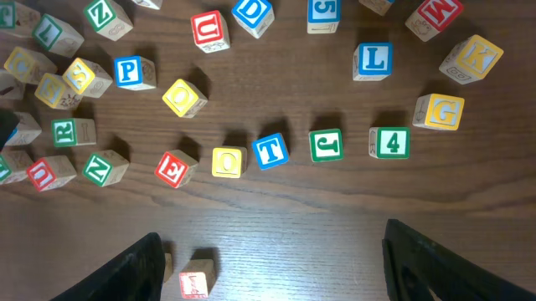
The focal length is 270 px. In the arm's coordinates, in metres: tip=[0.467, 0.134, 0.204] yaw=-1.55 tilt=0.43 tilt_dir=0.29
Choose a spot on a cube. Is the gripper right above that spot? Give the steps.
Cube: at (373, 54)
Where the gripper would land: (289, 177)
Error right in the picture ≈ 0.081 m
Error up in the picture ≈ 0.122 m
Picture right, in the arm's axes = (cos(yaw), sin(yaw)) = (cos(-1.55), sin(-1.55)) = (0.021, -1.000)
Picture up, in the arm's axes = (-sin(yaw), cos(yaw)) = (1.000, 0.021)
Move = error right × picture right + error up × picture up = 0.081 × (0.021, -1.000) + 0.122 × (1.000, 0.021) = (0.124, -0.078) m
Target = tip + move = (0.467, 0.134) + (0.124, -0.078) = (0.591, 0.056) m
Distance to move = √(0.124² + (-0.078)²) = 0.146 m
Lined up (within 0.02 m)? 0.146 ≥ 0.02, so no
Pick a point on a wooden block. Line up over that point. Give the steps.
Wooden block: at (106, 165)
Where the gripper would land: (289, 177)
Error right in the picture ≈ -0.198 m
Error up in the picture ≈ 0.013 m
Picture right, in the arm's axes = (cos(yaw), sin(yaw)) = (cos(-1.55), sin(-1.55)) = (0.021, -1.000)
Picture up, in the arm's axes = (-sin(yaw), cos(yaw)) = (1.000, 0.021)
Move = error right × picture right + error up × picture up = -0.198 × (0.021, -1.000) + 0.013 × (1.000, 0.021) = (0.009, 0.198) m
Target = tip + move = (0.467, 0.134) + (0.009, 0.198) = (0.476, 0.332) m
Distance to move = √(0.009² + 0.198²) = 0.198 m
Already lined up (within 0.02 m)? 0.198 ≥ 0.02, so no
